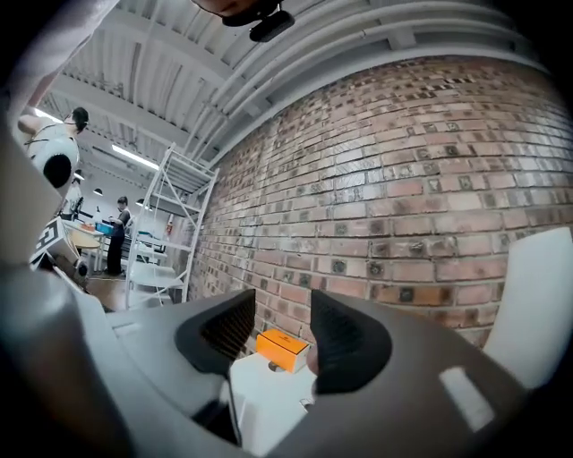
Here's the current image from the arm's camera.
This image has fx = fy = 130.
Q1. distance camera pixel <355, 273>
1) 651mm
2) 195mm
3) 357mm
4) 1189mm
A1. 3

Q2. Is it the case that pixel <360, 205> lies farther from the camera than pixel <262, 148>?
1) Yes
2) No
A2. 2

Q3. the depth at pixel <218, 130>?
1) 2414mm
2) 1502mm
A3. 2

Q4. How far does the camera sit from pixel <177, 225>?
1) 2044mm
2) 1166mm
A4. 1

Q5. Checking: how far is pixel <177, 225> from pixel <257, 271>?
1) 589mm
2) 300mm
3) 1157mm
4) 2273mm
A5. 4

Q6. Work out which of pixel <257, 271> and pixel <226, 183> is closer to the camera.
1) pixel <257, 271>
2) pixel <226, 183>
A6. 1

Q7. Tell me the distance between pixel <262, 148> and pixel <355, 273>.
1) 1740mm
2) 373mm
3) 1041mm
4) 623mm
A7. 3

